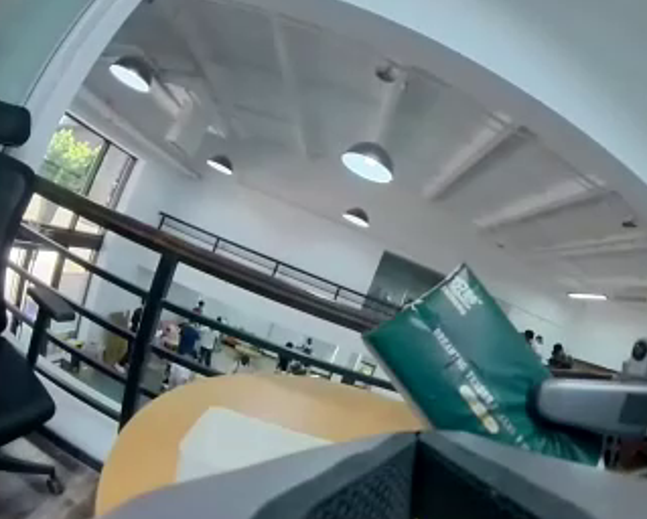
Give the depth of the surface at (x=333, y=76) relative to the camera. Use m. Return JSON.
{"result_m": 3.37}
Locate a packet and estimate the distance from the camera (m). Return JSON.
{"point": [461, 359], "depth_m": 0.16}
